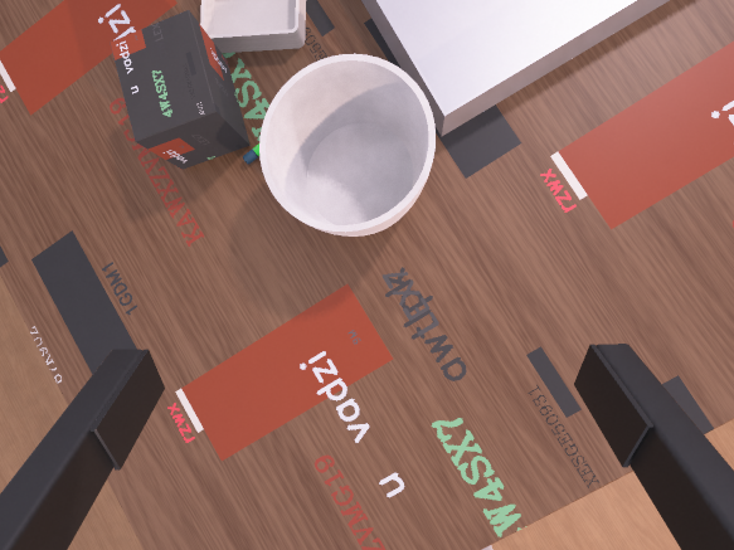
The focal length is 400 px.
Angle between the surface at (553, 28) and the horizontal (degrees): 0°
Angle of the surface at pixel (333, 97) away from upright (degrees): 9°
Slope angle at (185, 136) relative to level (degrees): 90°
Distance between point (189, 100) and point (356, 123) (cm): 13.5 centimetres
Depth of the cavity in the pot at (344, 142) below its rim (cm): 7.2 centimetres
